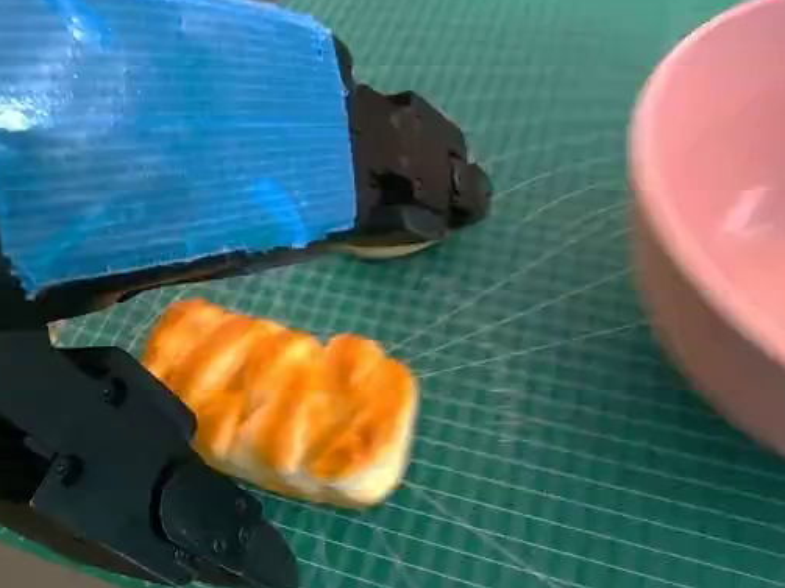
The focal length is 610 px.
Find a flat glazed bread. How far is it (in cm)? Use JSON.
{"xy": [284, 401], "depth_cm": 21.5}
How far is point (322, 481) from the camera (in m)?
0.20
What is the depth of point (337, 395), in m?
0.22
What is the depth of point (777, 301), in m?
0.25
